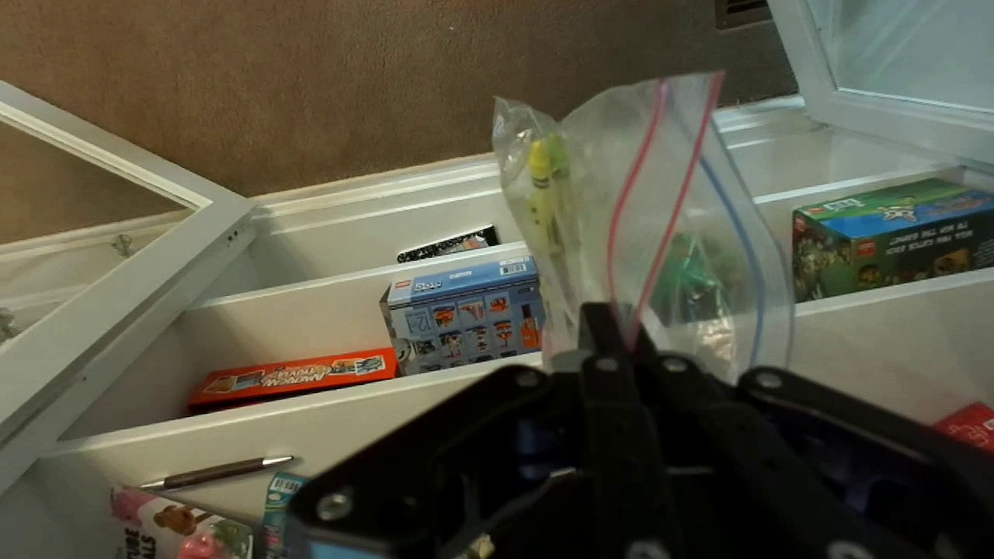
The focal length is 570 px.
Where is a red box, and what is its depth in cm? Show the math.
Location: (300, 379)
Edge pixels: (194, 392), (397, 360)
Size in the image = sqrt((397 - 194)^2 + (392 - 360)^2) = 206 px
Physical size ≈ 27.5 cm
Distance = focal length * physical size / size in the image = 570 * 27.5 / 206 = 76.1 cm
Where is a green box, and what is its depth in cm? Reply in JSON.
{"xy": [894, 244], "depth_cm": 65.3}
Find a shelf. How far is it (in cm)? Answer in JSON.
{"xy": [271, 329], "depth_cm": 78.7}
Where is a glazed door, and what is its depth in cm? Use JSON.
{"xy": [128, 303], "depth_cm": 64.3}
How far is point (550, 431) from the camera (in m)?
0.122
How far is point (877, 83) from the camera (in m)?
0.867
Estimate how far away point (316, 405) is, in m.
0.496
